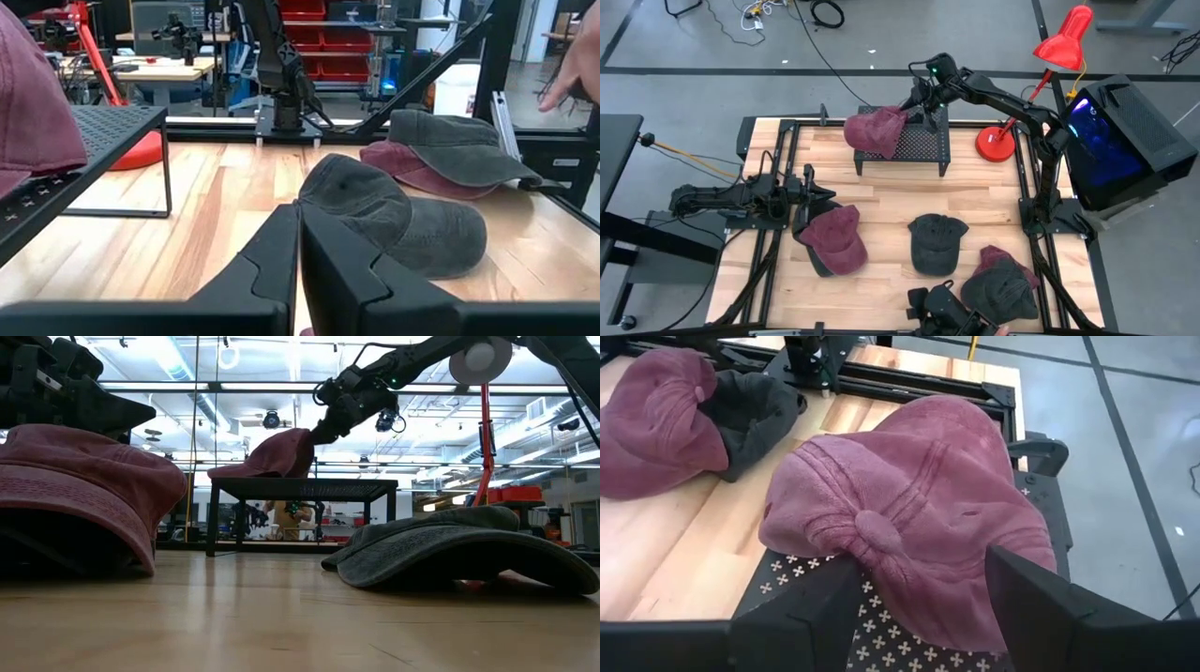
<question>How much further along its pointing direction must the tool tip go to reach the level of the stand at 14,208 in cm? Leave out the unit.</question>
<answer>10.8</answer>
<question>Should the jaws be shifted right to match up with the stand at 14,208? (Y/N)</question>
<answer>N.</answer>
